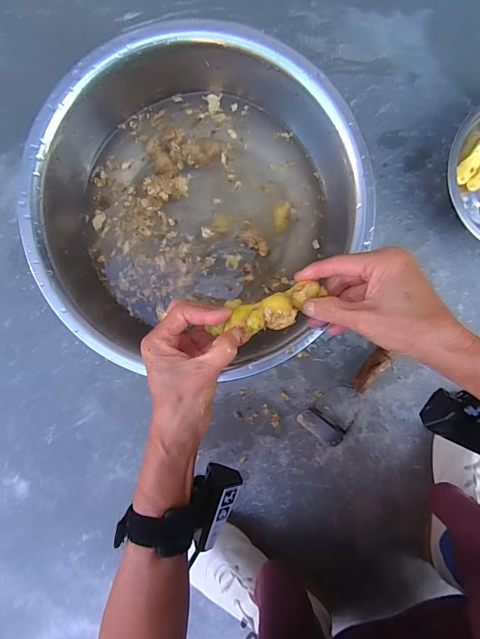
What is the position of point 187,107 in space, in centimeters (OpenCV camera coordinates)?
(-5.6, -22.8, 38.0)

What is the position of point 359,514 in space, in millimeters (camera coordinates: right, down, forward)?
(154, 251, 456)

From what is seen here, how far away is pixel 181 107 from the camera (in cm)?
38.1

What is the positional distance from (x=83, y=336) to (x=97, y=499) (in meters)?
0.242

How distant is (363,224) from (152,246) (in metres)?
0.220

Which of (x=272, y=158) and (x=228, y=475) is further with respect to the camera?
(x=272, y=158)

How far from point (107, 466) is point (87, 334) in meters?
0.203

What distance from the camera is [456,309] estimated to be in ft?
1.448

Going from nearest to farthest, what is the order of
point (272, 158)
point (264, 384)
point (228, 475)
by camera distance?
point (228, 475), point (272, 158), point (264, 384)

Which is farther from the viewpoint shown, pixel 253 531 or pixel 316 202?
pixel 253 531

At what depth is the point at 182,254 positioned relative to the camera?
0.395m

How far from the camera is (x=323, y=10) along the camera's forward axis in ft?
1.335

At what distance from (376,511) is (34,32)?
2.325ft

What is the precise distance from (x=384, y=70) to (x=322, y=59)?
0.073 meters

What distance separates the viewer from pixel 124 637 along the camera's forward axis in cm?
25.4

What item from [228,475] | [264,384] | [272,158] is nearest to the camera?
[228,475]

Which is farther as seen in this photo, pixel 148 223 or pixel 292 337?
pixel 148 223

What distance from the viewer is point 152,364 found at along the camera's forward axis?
285mm

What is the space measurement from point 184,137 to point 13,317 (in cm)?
29.2

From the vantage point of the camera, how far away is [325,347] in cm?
43.9

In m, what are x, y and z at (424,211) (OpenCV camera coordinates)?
(0.221, -0.129, 0.425)

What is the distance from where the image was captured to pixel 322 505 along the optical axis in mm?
454

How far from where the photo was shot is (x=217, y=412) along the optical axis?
0.440 meters
